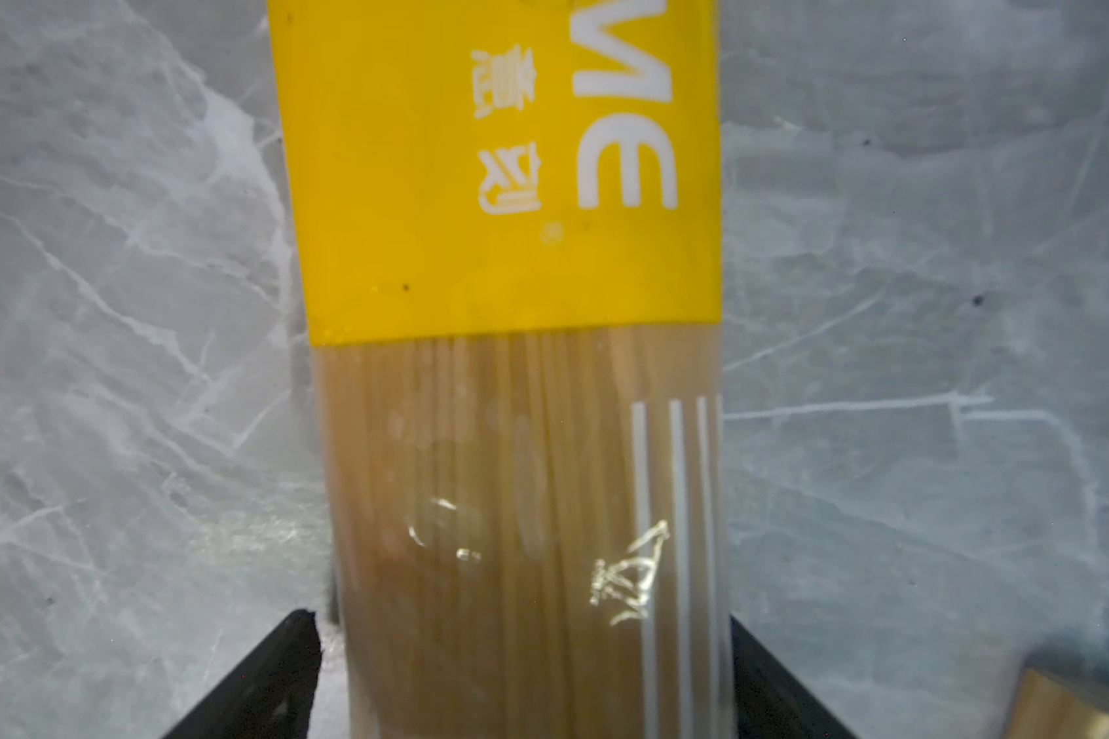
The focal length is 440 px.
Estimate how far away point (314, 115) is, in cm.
7.1
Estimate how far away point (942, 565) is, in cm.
10.2
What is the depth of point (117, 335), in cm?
10.0
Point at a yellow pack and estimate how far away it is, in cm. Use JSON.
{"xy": [505, 149], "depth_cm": 6.4}
